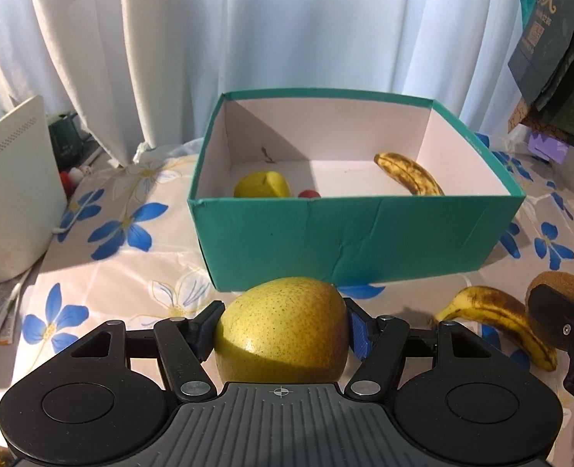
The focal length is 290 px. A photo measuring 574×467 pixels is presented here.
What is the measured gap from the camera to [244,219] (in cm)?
18.9

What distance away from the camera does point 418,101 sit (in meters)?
0.332

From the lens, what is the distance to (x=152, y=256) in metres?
0.282

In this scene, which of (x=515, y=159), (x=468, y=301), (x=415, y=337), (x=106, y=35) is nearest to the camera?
(x=415, y=337)

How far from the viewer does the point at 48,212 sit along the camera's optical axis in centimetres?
29.5

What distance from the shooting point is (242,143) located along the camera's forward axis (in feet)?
1.210

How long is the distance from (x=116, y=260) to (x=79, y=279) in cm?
5.3

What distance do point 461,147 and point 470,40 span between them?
30.5 centimetres

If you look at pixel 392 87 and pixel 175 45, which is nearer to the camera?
pixel 175 45

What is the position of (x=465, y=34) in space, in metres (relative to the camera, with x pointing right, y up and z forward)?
(0.336, 0.368, 0.362)

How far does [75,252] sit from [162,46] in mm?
315

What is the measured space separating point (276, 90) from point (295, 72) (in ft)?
0.491

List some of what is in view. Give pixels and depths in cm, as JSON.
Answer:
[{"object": "teal box", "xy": [351, 235], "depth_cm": 20.6}, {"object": "spotted banana", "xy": [411, 174], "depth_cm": 33.5}, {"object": "yellow fruit", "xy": [262, 185], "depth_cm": 27.3}]

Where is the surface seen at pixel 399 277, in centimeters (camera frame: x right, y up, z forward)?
(10.7, -4.2, 25.8)

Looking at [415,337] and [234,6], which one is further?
[234,6]

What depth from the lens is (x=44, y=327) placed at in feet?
0.698

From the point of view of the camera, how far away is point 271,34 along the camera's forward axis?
14.49 inches

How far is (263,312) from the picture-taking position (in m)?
0.105
